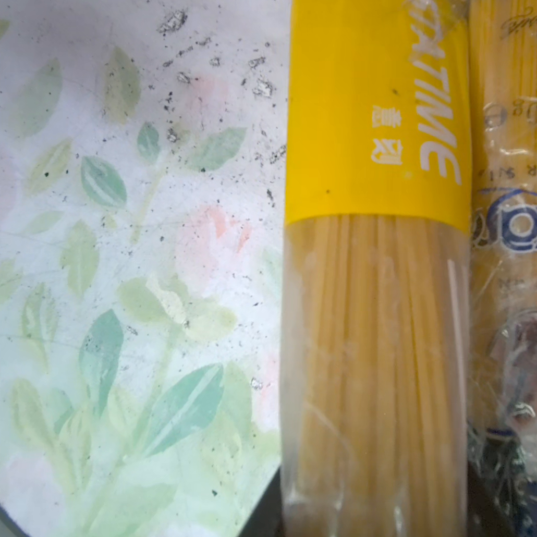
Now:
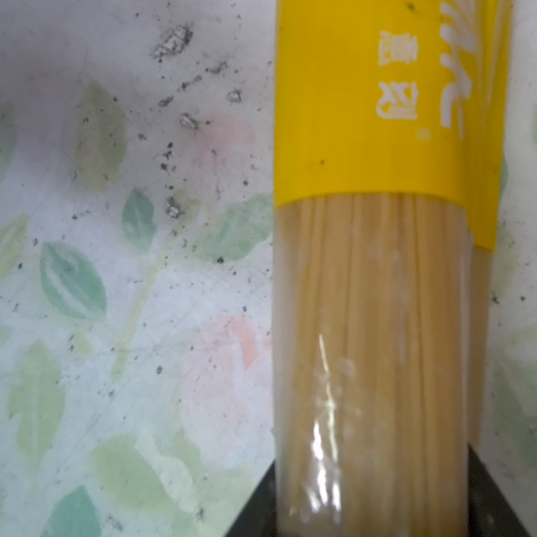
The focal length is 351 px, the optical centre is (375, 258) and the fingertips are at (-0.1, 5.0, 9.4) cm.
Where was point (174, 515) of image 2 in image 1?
[170, 325]
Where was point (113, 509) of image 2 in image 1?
[131, 322]
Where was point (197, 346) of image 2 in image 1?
[186, 224]
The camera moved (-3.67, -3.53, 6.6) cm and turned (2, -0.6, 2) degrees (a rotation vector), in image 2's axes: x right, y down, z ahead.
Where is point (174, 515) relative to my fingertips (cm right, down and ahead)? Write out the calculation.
In image 1: (170, 325)
Lens distortion: small
Without the rotation = (170, 325) rotated by (-2, 0.6, -2) degrees = (176, 344)
Disparity in y = 344 - 515 = -171 px
Pixels from centre = 344 - 258 = 86 px
Depth = (focal length · move down - pixels from centre · move ahead) / disparity = (351 · (-3.53) - 86 · 6.6) / (-171) = (-1239.03 - 567.6) / (-171) = -1806.63 / (-171) = 10.6 cm
Right of the camera ≈ -6.1 cm
Down from the camera ≈ 7.3 cm
Offset = (right, down, depth) - fingertips = (-6.1, 7.3, 10.6) - (-0.1, 5.0, 9.4) = (-6.0, 2.3, 1.2) cm
Would closing now pinch that exact spot? no
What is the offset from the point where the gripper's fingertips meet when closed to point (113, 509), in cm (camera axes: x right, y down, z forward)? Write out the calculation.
In image 1: (131, 322)
Lens distortion: small
Without the rotation = (131, 322) rotated by (-2, 0.6, -2) degrees = (137, 343)
Disparity in y = 343 - 509 = -166 px
Pixels from centre = 343 - 258 = 85 px
Depth = (focal length · move down - pixels from centre · move ahead) / disparity = (351 · (-3.53) - 85 · 6.6) / (-166) = (-1239.03 - 561) / (-166) = -1800.03 / (-166) = 10.8 cm
Right of the camera ≈ -8.1 cm
Down from the camera ≈ 7.2 cm
Offset = (right, down, depth) - fingertips = (-8.1, 7.2, 10.8) - (-0.1, 5.0, 9.4) = (-8.0, 2.2, 1.4) cm
Would closing now pinch that exact spot? no
